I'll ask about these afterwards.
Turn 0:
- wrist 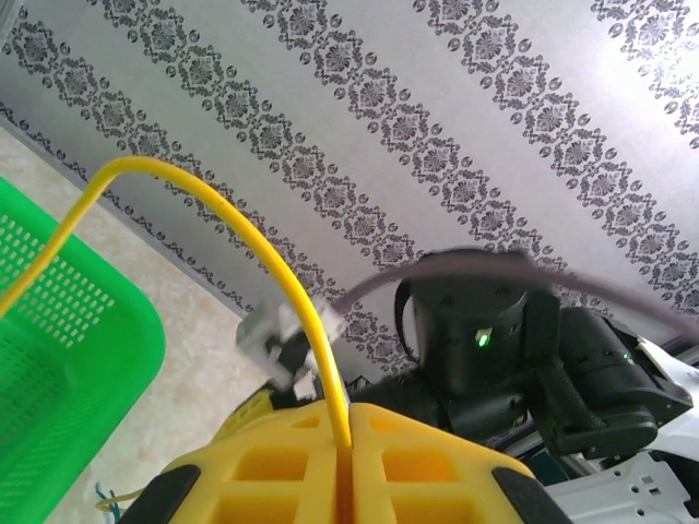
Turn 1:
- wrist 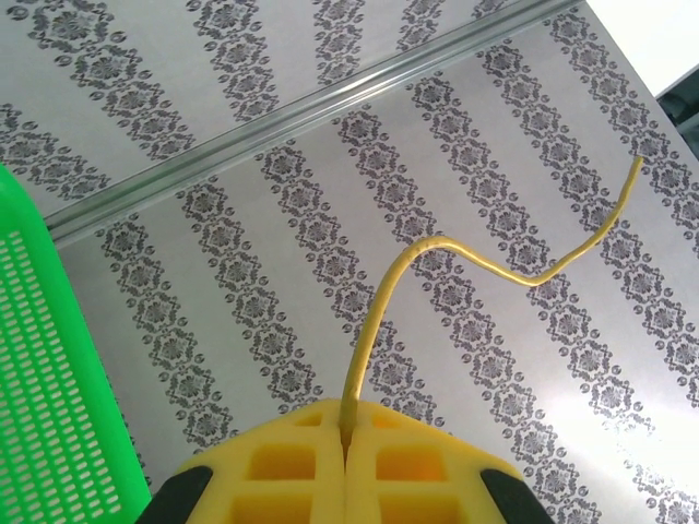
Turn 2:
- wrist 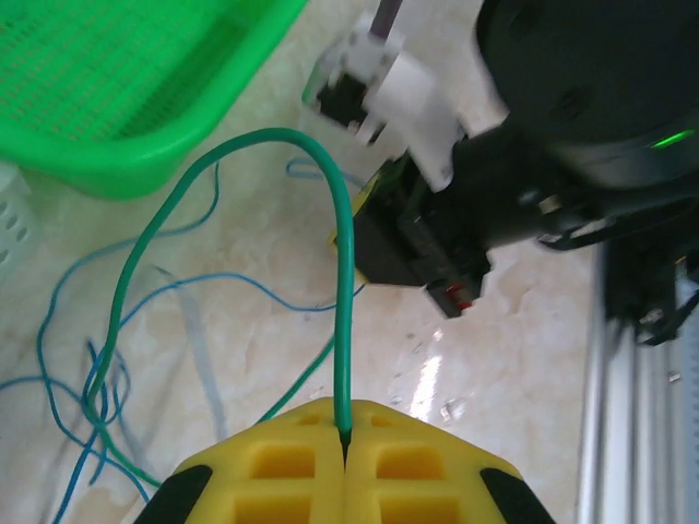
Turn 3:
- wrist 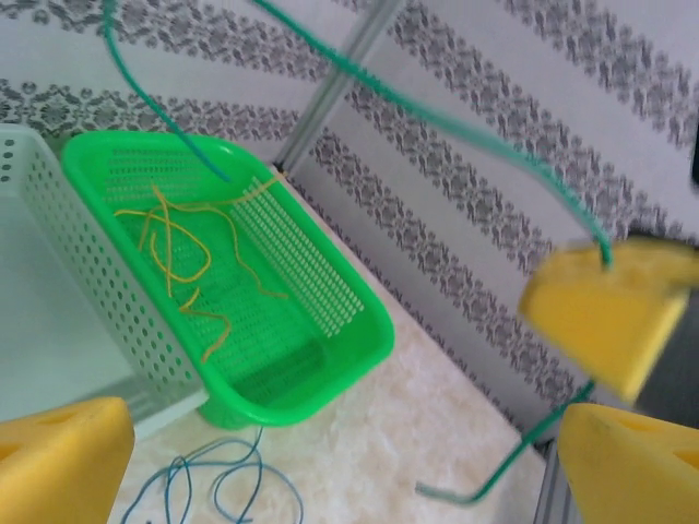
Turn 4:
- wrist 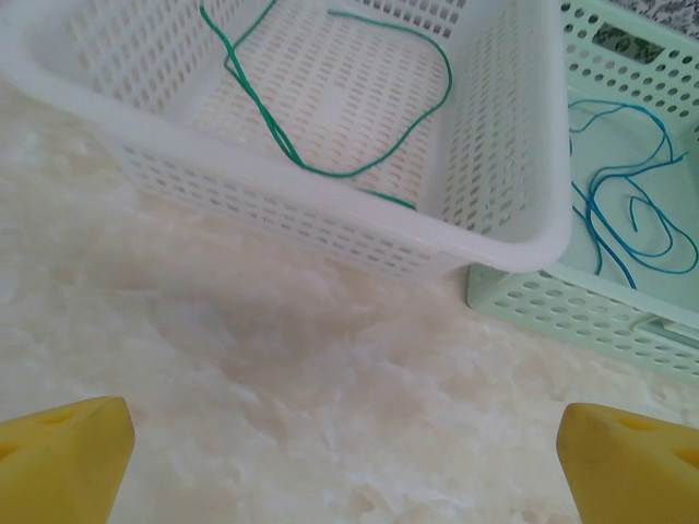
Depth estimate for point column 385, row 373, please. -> Somewhere near 25.2 cm.
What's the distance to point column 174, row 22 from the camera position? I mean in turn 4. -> It's roughly 27.6 cm from the lens.
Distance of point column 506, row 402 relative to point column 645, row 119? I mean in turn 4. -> Around 38.7 cm, point to point.
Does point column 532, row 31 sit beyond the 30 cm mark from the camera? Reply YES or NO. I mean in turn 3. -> YES
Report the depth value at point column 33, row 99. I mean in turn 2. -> It's roughly 27.7 cm from the lens.
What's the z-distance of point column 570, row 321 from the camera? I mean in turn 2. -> Depth: 34.2 cm.
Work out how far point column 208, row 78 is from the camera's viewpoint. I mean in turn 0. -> Roughly 55.4 cm.
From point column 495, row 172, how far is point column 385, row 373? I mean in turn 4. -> They're about 13.8 cm apart.
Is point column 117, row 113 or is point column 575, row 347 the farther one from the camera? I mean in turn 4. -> Point column 575, row 347 lies farther out.
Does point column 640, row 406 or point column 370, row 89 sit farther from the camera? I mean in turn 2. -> Point column 640, row 406 sits farther back.
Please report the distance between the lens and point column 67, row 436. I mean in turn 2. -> The depth is 22.0 cm.
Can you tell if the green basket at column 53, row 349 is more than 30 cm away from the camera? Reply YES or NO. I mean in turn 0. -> YES
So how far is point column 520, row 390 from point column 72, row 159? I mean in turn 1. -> Best guess: 68.2 cm.
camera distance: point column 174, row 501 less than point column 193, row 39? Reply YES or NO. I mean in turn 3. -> YES
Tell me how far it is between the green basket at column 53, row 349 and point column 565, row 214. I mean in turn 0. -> It comes to 61.8 cm.
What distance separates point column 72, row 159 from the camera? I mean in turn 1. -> Maybe 53.5 cm.
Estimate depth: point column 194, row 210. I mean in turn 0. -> It's 63.8 cm away.
